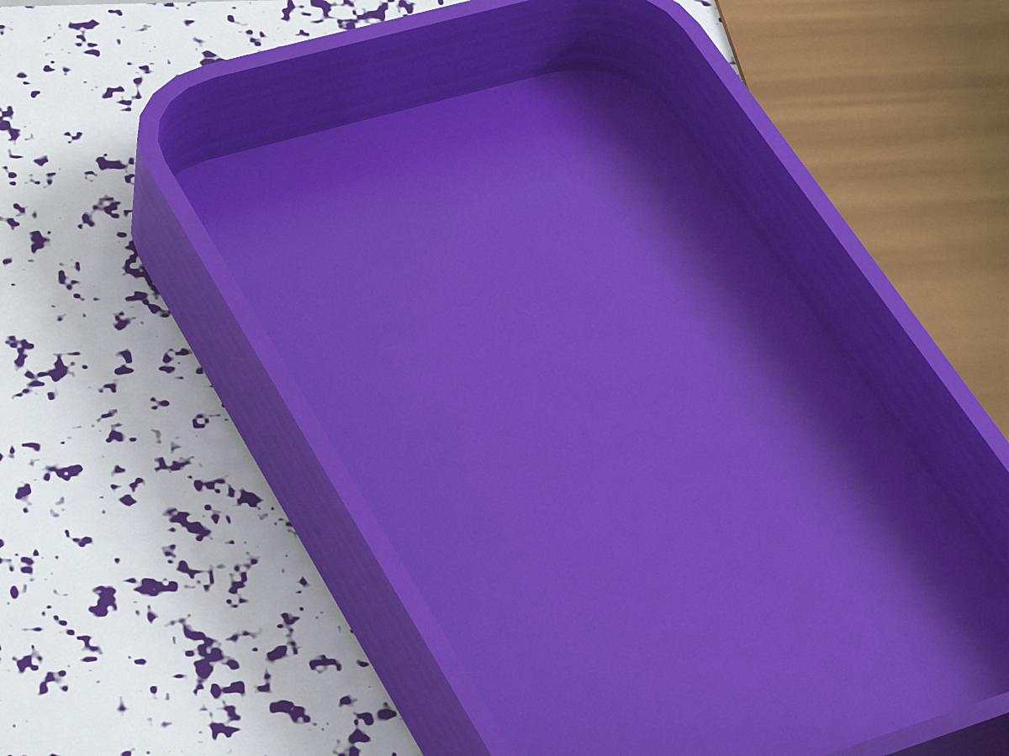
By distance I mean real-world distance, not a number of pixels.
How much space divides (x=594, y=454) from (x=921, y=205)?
108 mm

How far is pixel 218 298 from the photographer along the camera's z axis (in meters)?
0.700

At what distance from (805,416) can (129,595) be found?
0.141 m

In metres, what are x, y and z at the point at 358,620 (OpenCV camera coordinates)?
(-0.027, 0.045, 0.676)

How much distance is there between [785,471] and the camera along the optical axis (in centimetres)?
71.7

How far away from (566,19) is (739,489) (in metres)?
0.121

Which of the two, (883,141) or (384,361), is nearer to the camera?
(384,361)

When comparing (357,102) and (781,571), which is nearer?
(781,571)

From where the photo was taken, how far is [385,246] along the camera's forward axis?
745 millimetres

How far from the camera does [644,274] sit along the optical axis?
0.748 meters

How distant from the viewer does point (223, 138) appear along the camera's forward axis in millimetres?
753

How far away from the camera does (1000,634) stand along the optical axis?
69.5 centimetres

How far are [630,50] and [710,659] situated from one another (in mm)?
158

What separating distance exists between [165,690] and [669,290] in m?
0.144

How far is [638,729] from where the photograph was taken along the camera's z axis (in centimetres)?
67.0

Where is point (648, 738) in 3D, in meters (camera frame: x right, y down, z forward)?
(0.026, 0.066, 0.668)

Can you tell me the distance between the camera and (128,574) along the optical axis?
686 millimetres

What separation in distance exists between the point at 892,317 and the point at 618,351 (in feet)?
0.184

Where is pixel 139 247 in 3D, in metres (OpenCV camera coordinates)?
(-0.074, -0.026, 0.737)

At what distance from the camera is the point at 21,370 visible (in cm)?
71.7
